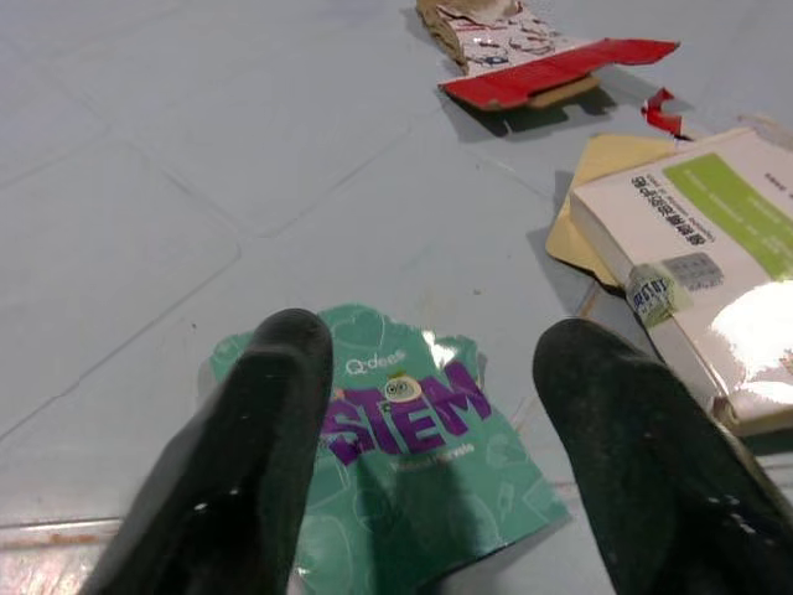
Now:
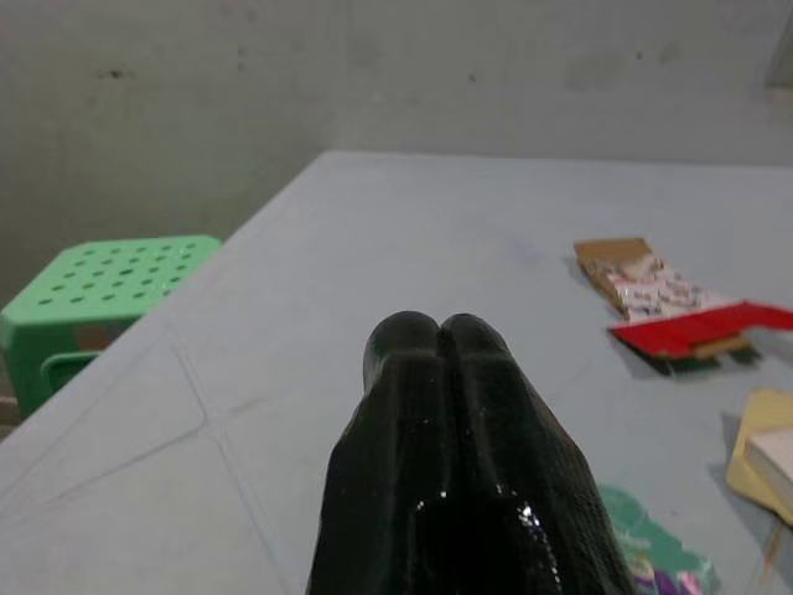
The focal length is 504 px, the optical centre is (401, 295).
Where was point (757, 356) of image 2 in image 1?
[611, 105]
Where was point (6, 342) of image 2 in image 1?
out of view
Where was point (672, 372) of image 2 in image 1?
[509, 131]
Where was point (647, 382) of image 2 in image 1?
[477, 144]
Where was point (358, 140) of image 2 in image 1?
out of view
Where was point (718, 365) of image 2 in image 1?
[564, 118]
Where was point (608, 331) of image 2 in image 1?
[440, 89]
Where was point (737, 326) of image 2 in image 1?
[590, 66]
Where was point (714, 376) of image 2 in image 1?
[557, 130]
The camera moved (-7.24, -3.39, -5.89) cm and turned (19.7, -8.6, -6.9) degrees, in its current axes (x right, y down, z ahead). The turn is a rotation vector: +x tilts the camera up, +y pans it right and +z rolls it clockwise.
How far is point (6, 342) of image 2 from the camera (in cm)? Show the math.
In image 1: out of view, so can't triangulate
Depth by eye ≈ 64.8 cm
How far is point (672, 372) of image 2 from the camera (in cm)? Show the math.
In image 1: (509, 131)
Lens distortion: small
Corrected for the turn = (509, 131) rotated by (-19.7, 8.6, 6.9) degrees = (594, 325)
Shift in x = 594 − 672 = -78 px
Pixels from centre = 594 − 401 = 193 px
Depth = (focal length × move right − pixels from centre × move ahead) ÷ shift = (504 × (-7.24) − 193 × (-5.89)) ÷ (-78) = (-3648.96 − (-1136.77)) ÷ (-78) = -2512.19 ÷ (-78) = 32.2 cm
